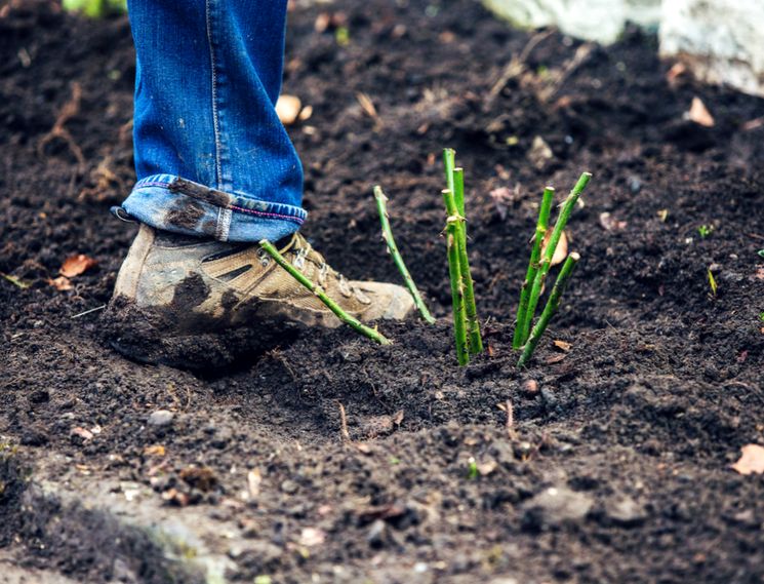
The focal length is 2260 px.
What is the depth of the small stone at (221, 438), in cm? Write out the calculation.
Endpoints: (218, 428), (226, 447)
Physical size ≈ 1.9 cm
Apparent size = √((226 − 218)² + (447 − 428)²) = 21 px
Depth = focal length × physical size ÷ apparent size = 2260 × 1.9 ÷ 21 = 204.5 cm
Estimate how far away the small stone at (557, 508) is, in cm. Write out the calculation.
Endpoints: (522, 514), (593, 501)
Physical size ≈ 6.4 cm
Apparent size = √((593 − 522)² + (514 − 501)²) = 72 px
Depth = focal length × physical size ÷ apparent size = 2260 × 6.4 ÷ 72 = 200.9 cm
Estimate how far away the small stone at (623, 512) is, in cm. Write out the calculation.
Endpoints: (604, 511), (647, 511)
Physical size ≈ 3.8 cm
Apparent size = 647 − 604 = 43 px
Depth = focal length × physical size ÷ apparent size = 2260 × 3.8 ÷ 43 = 199.7 cm
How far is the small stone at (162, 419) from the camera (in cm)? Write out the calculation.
Endpoints: (147, 418), (174, 418)
Physical size ≈ 2.5 cm
Apparent size = 174 − 147 = 27 px
Depth = focal length × physical size ÷ apparent size = 2260 × 2.5 ÷ 27 = 209.3 cm
